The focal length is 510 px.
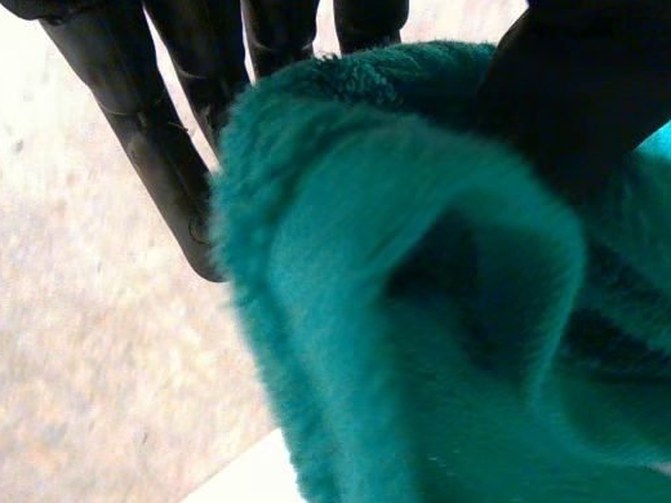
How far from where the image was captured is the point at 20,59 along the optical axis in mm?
636

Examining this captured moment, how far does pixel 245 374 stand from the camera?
0.70 meters

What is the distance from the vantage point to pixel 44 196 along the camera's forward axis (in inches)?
24.96

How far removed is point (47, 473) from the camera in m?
0.61

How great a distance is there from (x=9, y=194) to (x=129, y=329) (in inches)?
8.43

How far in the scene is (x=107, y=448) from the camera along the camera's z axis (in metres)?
0.64

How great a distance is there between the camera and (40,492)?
23.89 inches

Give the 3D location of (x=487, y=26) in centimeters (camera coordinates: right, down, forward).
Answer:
(27.0, -40.1, 90.4)

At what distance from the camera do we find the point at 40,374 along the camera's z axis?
61.7 centimetres

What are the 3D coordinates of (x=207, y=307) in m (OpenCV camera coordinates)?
(-0.174, 0.077, 0.693)

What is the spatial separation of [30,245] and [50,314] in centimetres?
8.6

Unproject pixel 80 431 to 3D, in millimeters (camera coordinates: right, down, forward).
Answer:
(-315, 223, 627)

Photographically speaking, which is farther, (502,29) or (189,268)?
(502,29)

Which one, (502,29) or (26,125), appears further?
(502,29)

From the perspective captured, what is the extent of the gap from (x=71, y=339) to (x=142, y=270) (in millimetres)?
119

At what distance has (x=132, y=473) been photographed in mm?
643

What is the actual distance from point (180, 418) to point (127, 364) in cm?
10.0

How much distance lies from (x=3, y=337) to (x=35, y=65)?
33.4 cm

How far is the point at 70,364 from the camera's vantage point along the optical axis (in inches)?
24.76

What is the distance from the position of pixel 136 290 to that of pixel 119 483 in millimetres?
244
